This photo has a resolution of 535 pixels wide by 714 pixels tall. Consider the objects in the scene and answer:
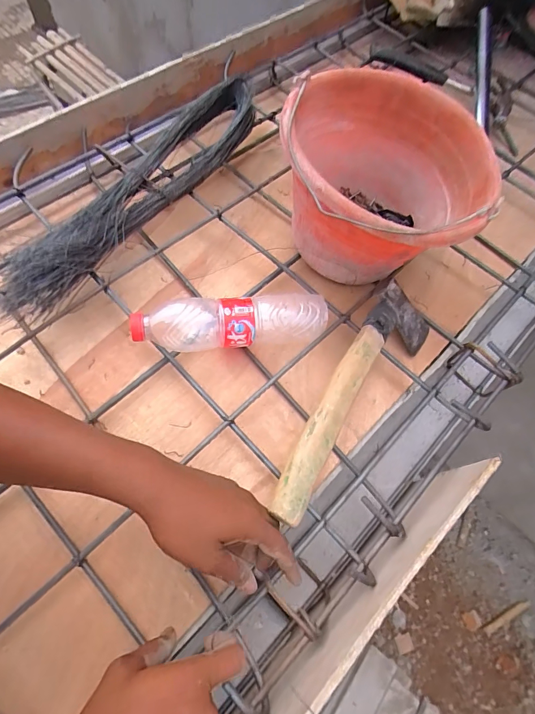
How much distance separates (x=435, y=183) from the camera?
19.69 inches

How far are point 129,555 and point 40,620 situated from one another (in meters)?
0.09

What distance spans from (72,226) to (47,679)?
1.545 ft

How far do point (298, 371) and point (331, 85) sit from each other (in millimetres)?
341

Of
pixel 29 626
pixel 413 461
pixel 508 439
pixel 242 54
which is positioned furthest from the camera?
pixel 508 439

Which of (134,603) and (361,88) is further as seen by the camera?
(361,88)

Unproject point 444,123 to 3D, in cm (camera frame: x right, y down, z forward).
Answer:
(21.8, -28.7, 48.0)

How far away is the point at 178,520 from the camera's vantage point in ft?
0.96

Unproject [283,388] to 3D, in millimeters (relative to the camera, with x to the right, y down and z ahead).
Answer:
(19, 40, 482)

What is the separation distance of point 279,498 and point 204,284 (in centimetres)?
32.2

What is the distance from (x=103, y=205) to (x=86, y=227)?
0.05m

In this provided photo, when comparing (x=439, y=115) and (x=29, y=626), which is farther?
(x=439, y=115)

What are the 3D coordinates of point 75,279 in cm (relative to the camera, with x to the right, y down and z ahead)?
(-22.8, -9.1, 46.2)

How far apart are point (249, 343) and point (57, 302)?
0.749 feet

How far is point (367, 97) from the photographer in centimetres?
47.4

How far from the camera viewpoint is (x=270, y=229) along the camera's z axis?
1.988ft

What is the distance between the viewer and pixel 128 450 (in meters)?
0.31

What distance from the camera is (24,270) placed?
44.5cm

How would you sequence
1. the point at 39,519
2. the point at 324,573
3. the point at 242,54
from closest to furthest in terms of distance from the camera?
the point at 39,519 → the point at 324,573 → the point at 242,54

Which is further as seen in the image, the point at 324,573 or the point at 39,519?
the point at 324,573

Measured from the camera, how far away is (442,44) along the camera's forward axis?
813mm

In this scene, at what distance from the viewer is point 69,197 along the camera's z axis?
2.018 feet

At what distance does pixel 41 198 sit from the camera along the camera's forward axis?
0.60 meters
